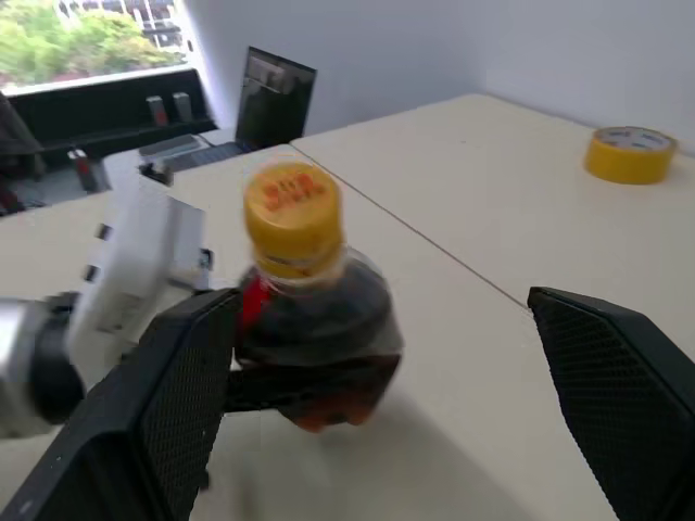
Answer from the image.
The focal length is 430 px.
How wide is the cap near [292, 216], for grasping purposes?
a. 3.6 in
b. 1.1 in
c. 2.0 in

b

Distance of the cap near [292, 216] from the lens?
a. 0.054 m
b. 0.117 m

b

